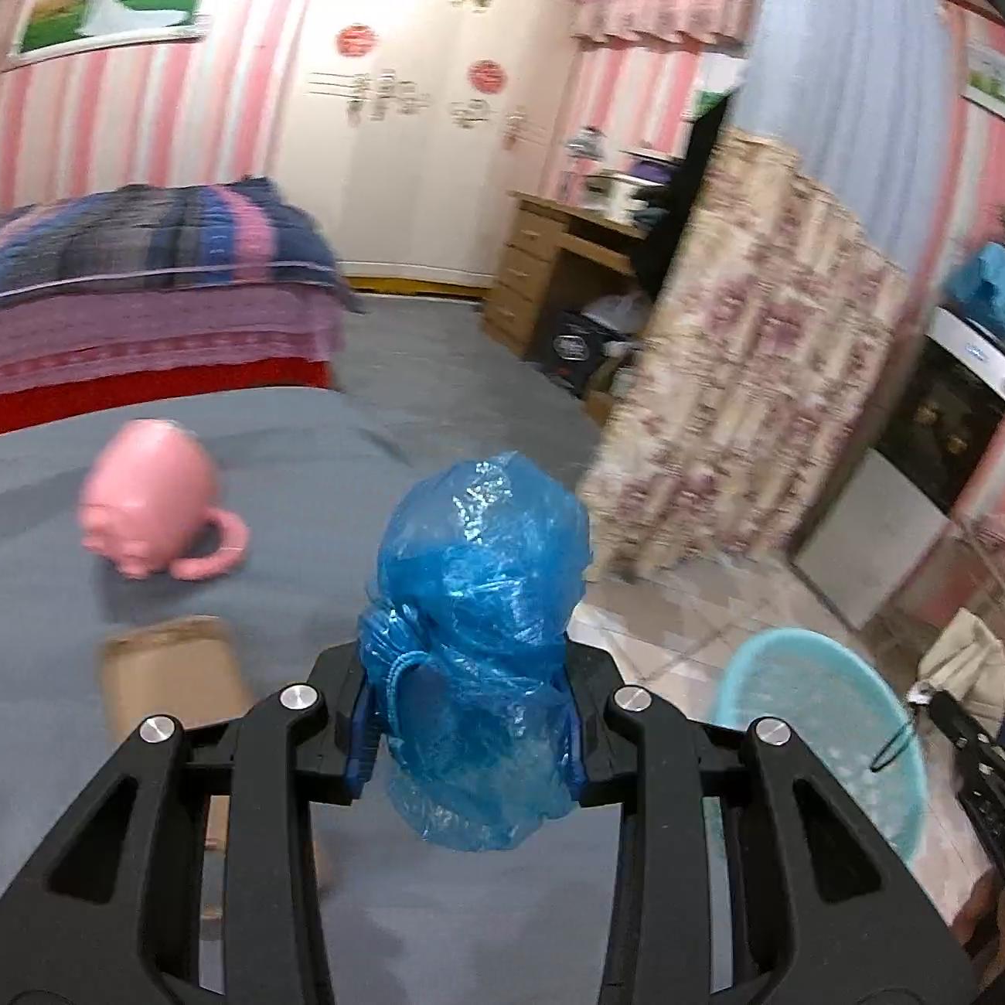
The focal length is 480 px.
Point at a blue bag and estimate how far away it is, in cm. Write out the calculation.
Location: (483, 560)
Edge pixels: (359, 643), (564, 656)
Span in pixels = sqrt((564 - 359)**2 + (656 - 643)**2) = 205 px
Real span ~ 4.0 cm
Depth = focal length * real span / span in pixels = 480 * 4.0 / 205 = 9.4 cm
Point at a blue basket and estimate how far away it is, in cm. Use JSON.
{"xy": [796, 675], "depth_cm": 33.0}
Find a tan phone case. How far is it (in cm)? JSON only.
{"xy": [178, 668], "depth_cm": 19.8}
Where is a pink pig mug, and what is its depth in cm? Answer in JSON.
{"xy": [152, 486], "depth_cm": 21.9}
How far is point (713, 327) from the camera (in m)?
0.64
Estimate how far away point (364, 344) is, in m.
1.83
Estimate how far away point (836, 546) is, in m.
1.15
